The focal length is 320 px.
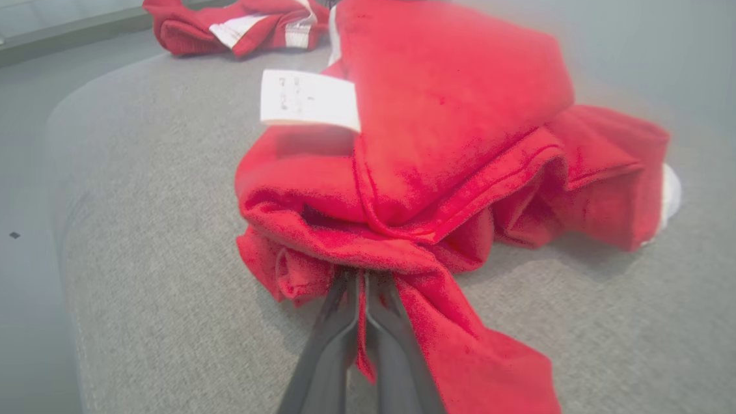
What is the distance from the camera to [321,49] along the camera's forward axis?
0.34 m

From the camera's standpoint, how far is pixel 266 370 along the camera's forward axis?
0.407ft

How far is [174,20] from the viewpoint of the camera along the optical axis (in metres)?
0.32

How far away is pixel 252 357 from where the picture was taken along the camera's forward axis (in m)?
0.13

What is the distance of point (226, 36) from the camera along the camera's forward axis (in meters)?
0.31

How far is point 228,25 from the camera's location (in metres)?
0.32

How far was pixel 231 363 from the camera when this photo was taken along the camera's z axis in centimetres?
12.6
